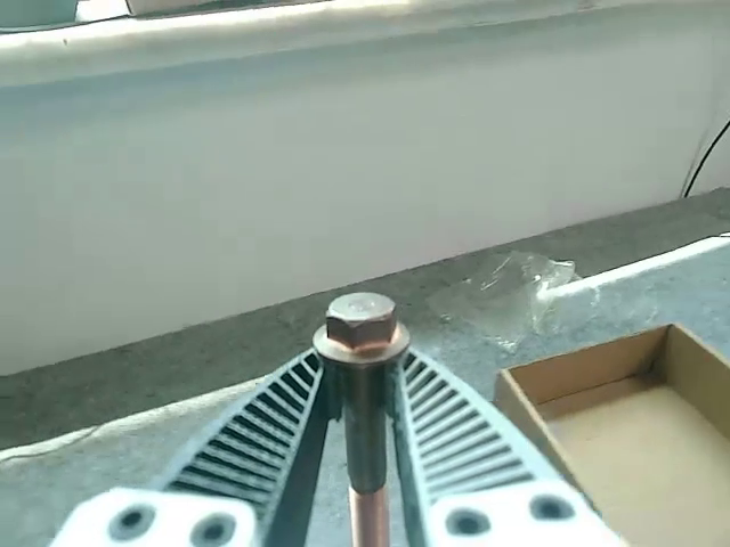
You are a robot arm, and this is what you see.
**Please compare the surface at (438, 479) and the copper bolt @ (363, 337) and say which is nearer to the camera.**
The surface at (438, 479).

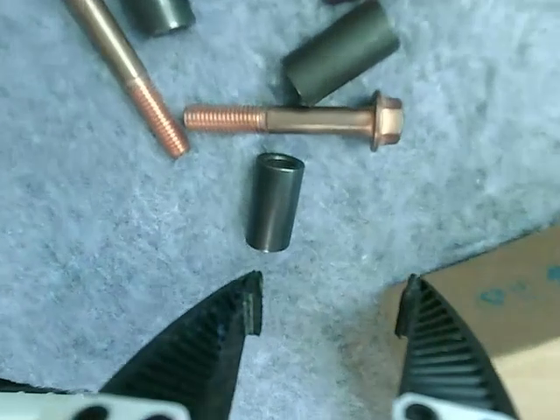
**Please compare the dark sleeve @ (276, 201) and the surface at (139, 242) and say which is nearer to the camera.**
The dark sleeve @ (276, 201).

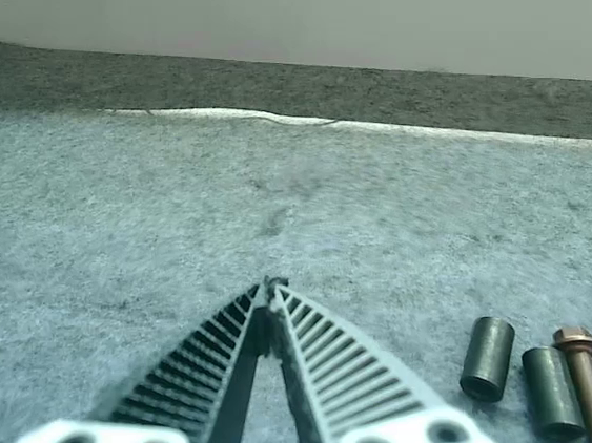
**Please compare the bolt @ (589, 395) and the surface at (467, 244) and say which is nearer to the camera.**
The bolt @ (589, 395).

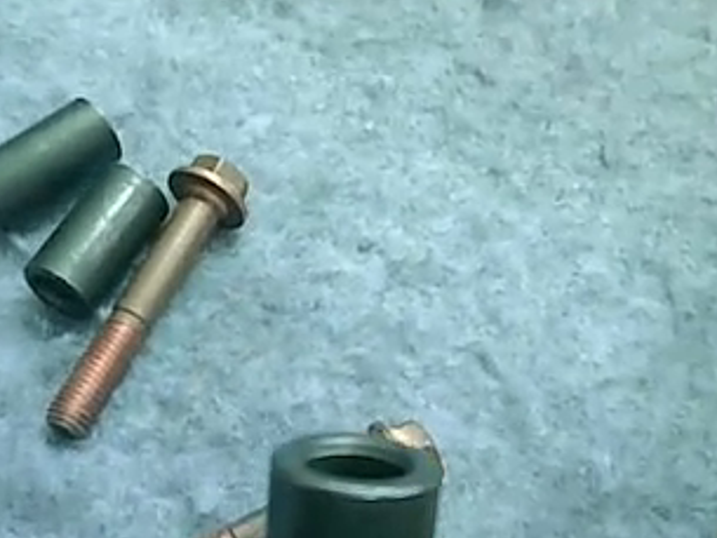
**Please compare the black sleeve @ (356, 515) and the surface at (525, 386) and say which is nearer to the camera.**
The black sleeve @ (356, 515).

